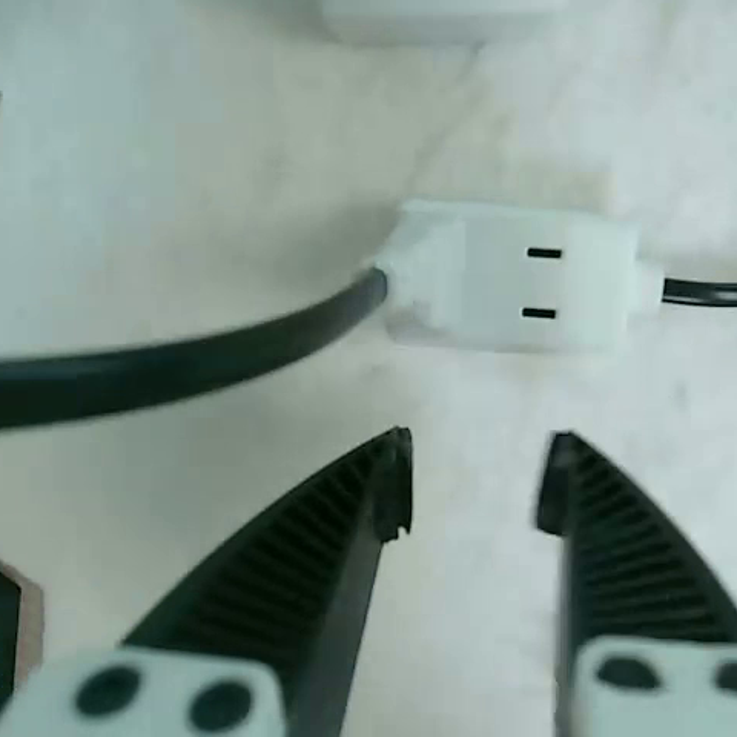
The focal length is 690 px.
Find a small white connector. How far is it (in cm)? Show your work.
Pixel: (495, 277)
Endpoints: (382, 269), (661, 289)
Span in the image = √((661 − 382)² + (289 − 269)²) = 280 px
Real span ≈ 5.9 cm
Depth = focal length × real span / span in the image = 690 × 5.9 / 280 = 14.5 cm
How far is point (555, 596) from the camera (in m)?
0.167
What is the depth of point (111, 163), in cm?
15.3
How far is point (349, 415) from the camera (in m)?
0.161
